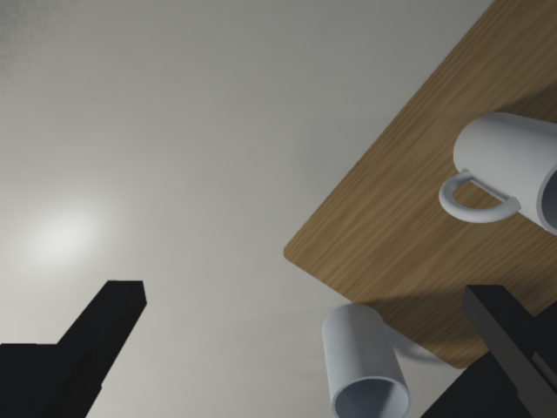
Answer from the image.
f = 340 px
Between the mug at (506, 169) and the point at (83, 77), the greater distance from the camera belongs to the point at (83, 77).
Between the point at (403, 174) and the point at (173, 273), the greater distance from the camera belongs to the point at (173, 273).
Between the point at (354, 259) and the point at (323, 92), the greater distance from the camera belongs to the point at (354, 259).
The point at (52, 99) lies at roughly 30.6cm from the camera.
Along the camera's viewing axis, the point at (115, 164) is 32.8cm out.
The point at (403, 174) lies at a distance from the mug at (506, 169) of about 9.6cm.
